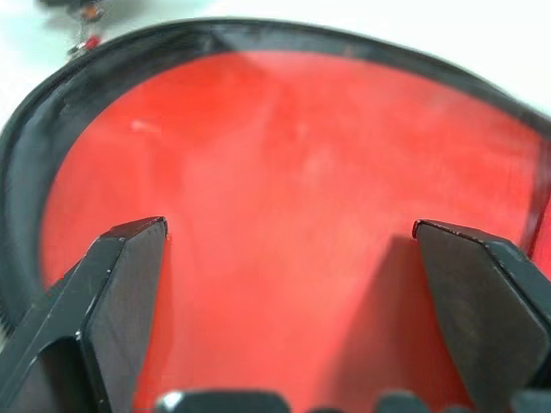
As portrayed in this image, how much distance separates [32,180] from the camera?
102mm

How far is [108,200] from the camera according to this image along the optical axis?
0.11 meters

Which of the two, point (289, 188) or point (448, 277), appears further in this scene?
point (289, 188)

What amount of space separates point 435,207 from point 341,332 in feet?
0.17

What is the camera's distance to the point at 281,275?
0.342 feet

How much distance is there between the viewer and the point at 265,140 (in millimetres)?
134

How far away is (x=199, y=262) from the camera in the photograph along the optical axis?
103mm

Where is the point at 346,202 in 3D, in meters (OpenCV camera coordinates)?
(0.021, -0.001, 0.121)

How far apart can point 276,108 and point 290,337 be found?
83mm

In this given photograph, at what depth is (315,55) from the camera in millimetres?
163

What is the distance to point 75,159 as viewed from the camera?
113 mm

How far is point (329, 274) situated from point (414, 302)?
22 millimetres

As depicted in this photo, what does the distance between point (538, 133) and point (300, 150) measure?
84 mm

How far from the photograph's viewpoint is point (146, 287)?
0.09 m

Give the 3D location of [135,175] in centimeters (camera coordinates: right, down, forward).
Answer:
(-4.1, -0.9, 11.6)

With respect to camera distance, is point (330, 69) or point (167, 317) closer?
point (167, 317)

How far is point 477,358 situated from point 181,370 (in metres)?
0.06

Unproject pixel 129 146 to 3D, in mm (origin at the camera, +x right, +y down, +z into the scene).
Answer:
(-45, -19, 121)

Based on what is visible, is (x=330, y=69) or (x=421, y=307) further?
(x=330, y=69)

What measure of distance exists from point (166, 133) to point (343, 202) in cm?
6.0

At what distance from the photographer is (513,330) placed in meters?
0.07
